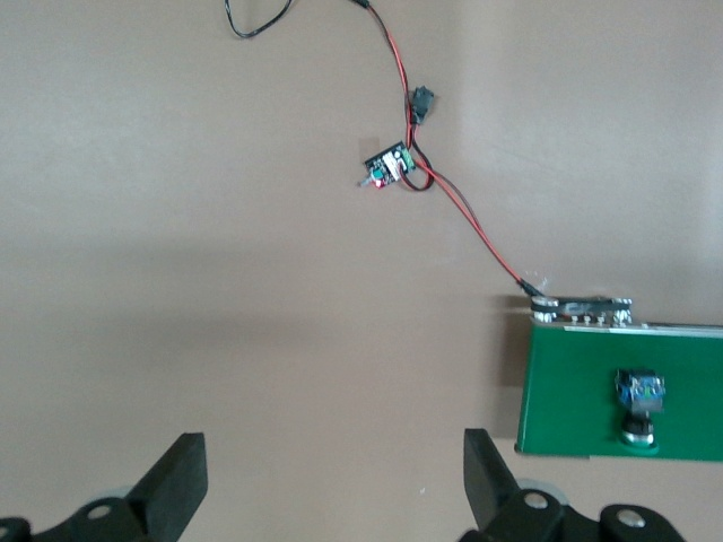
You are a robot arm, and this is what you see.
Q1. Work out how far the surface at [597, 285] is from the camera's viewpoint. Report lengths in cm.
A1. 52.7 cm

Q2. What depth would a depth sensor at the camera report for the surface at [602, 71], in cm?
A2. 48.4 cm

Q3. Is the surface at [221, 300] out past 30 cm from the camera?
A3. yep

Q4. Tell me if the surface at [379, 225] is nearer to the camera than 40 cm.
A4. nope

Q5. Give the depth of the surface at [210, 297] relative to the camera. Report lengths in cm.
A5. 52.8 cm

